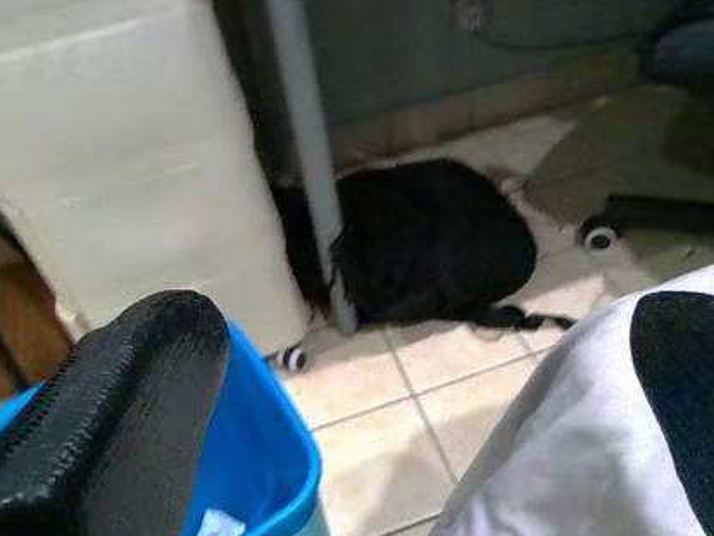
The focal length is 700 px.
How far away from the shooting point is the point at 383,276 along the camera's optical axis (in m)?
1.005

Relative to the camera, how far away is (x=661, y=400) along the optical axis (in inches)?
3.61

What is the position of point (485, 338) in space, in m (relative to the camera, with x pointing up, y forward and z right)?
(-0.101, 0.993, 0.185)

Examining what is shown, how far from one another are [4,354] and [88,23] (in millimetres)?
537

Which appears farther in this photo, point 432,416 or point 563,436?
point 432,416

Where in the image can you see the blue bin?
(247, 459)

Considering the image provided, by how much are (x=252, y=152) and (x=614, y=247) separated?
57.7 centimetres

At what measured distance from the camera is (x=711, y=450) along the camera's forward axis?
0.256 feet

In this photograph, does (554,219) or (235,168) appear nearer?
(235,168)

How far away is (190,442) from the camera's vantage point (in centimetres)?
8.4

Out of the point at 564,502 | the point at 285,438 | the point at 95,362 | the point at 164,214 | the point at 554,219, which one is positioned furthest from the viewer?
the point at 554,219

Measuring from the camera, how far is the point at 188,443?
0.083m

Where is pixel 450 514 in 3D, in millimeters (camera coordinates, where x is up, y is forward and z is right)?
(-175, 493, 67)

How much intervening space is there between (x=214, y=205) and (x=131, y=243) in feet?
0.362

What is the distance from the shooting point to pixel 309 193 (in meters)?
0.893

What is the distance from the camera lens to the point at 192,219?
855 mm

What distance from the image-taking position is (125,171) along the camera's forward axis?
31.52 inches

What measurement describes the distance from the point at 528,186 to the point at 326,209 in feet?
1.522
